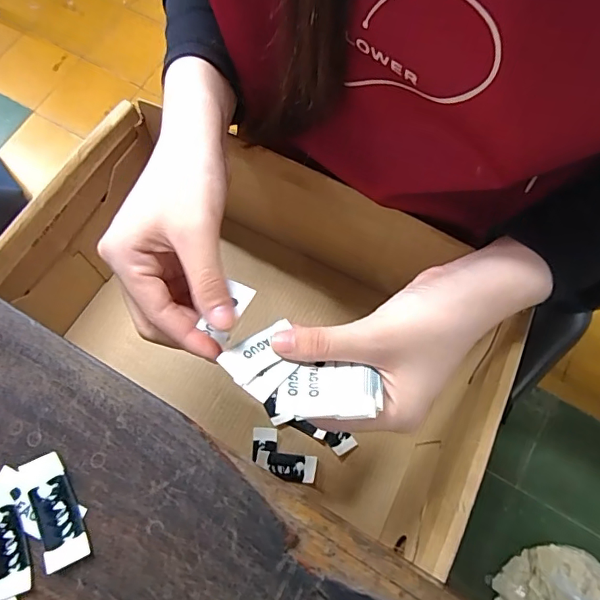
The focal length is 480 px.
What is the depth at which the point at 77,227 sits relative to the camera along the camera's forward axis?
1.201 ft

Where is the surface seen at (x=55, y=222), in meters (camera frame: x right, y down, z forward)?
(-0.178, -0.057, 0.342)

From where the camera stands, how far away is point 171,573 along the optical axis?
0.718ft

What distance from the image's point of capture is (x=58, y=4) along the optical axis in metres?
1.31

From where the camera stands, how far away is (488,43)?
8.26 inches

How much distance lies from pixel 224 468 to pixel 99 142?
25.9cm

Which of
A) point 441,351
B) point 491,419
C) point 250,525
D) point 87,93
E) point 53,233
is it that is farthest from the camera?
point 87,93

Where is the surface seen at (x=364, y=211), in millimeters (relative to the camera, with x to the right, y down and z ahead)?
(48, -67, 357)

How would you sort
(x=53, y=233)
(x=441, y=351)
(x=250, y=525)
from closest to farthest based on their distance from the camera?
(x=250, y=525) < (x=441, y=351) < (x=53, y=233)

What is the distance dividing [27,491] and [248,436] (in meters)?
0.18

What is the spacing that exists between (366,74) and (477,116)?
0.07m

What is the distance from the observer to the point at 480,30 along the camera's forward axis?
0.21m

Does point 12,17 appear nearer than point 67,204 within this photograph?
No

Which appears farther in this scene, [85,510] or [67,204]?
[67,204]

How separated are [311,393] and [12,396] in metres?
0.15

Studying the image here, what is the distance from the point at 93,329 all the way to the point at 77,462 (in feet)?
0.67

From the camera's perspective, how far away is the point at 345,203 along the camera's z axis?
36.0cm

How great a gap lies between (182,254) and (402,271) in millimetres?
205

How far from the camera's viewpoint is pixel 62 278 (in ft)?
1.24

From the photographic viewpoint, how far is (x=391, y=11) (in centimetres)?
22.8

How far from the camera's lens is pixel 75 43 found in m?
1.26

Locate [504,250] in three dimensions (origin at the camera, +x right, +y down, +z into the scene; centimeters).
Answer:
(11.4, -2.8, 26.7)
